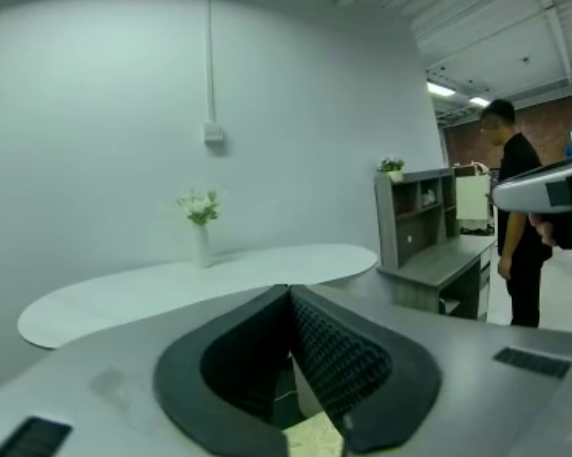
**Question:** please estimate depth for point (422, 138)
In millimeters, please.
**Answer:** I'd estimate 1562 millimeters.

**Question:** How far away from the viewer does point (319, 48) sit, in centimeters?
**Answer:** It's 108.8 centimeters away.

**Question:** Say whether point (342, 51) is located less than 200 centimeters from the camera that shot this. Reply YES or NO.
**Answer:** YES

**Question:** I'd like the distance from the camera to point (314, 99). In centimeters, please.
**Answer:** 112.5 centimeters.

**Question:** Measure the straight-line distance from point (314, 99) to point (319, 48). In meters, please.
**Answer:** Roughly 0.349 meters in a straight line.

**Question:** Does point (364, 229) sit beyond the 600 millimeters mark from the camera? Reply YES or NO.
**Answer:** YES

